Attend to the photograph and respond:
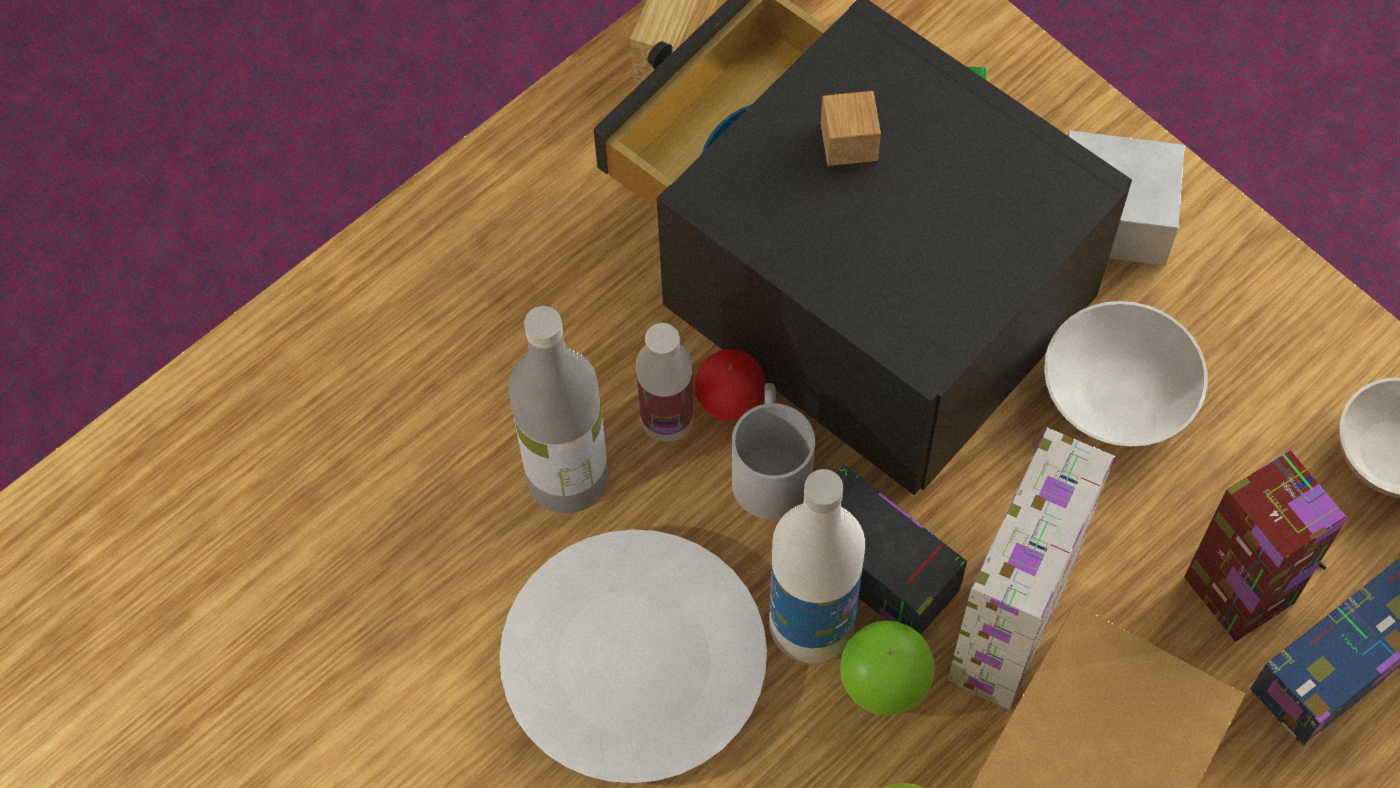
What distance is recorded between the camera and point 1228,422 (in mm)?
2099

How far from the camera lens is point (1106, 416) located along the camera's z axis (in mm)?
2099

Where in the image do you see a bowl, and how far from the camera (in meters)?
[1126,373], 2.118 meters

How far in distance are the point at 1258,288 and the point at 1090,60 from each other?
51.25 inches

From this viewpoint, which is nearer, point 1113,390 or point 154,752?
point 154,752

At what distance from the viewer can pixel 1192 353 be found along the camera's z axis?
6.869ft

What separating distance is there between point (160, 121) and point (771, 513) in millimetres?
1666

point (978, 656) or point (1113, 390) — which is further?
point (1113, 390)

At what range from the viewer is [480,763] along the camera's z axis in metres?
1.96

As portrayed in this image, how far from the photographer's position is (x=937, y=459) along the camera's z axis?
2037 millimetres

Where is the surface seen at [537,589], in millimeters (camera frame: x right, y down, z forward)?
(-145, 174, 2014)

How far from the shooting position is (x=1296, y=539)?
1835 mm

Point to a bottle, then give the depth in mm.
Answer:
(558, 418), 1895 mm

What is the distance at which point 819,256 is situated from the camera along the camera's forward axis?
1.96 metres

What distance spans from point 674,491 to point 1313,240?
1521mm

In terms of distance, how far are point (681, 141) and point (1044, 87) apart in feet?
1.31

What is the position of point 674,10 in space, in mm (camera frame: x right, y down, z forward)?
(-25, -377, 2220)

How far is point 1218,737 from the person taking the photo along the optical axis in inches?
73.49
